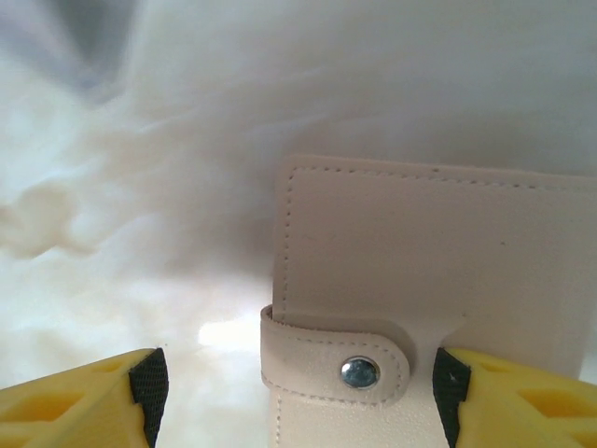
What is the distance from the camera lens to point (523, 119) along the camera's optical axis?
9.1 centimetres

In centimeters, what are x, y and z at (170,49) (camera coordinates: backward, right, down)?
(-10.8, -3.8, -5.3)

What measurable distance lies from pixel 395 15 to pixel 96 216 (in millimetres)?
113

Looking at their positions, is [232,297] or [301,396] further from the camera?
[232,297]

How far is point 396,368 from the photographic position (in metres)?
0.091

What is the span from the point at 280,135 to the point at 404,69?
3.8 cm

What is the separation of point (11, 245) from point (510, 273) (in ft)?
0.552

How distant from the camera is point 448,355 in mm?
85

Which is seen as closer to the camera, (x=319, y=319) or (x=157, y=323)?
(x=319, y=319)

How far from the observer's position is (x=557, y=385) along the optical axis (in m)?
0.069

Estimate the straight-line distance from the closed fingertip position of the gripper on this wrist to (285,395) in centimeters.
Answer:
1.3

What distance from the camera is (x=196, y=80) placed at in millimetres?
109

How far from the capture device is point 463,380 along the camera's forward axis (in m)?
0.078

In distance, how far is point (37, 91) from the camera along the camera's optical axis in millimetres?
122

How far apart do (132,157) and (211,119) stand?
0.100 feet

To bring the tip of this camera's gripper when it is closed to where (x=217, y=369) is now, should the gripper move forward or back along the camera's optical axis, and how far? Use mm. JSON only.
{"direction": "forward", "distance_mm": 35}

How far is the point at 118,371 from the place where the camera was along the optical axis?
0.077 meters

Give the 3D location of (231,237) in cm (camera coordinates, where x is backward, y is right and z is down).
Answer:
(-11.7, -2.1, 0.3)

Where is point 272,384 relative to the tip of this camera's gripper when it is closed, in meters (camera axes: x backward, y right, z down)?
(-0.007, -0.008, 0.007)

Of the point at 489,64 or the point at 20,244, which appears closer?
the point at 489,64

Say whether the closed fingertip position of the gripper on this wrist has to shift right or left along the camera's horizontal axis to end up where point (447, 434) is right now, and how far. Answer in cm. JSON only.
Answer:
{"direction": "right", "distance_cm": 3.5}

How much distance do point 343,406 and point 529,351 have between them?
48 mm

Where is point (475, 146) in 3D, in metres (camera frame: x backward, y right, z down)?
(-0.095, 0.046, -0.021)

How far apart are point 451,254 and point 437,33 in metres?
0.056

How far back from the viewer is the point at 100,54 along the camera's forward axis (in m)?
0.113
